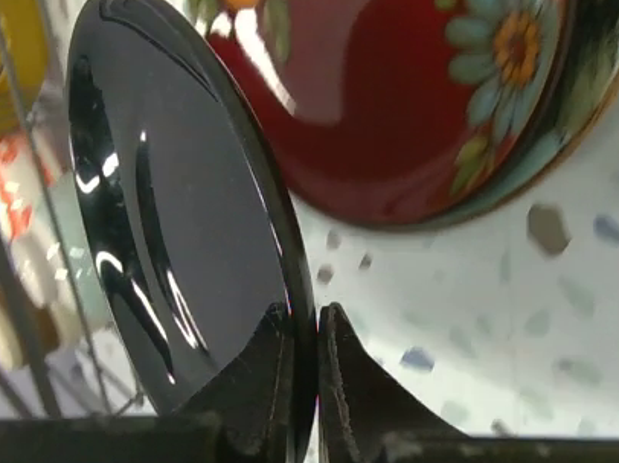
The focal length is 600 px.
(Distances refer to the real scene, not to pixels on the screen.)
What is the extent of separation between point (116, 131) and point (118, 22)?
4.5 centimetres

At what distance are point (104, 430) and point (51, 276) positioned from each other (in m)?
0.377

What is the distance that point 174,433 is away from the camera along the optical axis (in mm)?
35

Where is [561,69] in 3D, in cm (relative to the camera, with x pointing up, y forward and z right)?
(4.1, 15.2, 6.4)

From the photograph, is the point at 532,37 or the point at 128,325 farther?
the point at 128,325

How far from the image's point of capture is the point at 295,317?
12.0cm

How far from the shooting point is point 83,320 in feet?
1.266

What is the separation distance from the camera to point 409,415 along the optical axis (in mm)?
81

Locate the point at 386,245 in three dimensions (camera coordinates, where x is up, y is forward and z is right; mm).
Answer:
(-6, 256, 33)

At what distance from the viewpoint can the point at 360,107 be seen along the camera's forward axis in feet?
0.694

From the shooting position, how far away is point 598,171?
177mm

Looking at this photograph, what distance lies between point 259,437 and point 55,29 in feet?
1.379

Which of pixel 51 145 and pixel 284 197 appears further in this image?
pixel 51 145

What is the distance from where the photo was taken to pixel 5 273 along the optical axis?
30.6 centimetres

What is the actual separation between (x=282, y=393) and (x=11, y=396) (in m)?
0.451

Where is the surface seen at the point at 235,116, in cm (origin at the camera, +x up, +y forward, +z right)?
(2.3, 12.3, -1.5)

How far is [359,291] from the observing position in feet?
0.921

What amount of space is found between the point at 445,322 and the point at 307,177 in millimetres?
83

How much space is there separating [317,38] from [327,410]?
164mm

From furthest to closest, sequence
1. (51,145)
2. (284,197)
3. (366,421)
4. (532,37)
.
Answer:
(51,145)
(532,37)
(284,197)
(366,421)

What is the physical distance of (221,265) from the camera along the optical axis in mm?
181

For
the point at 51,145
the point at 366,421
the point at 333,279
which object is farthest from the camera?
the point at 51,145

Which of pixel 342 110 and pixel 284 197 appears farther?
pixel 342 110
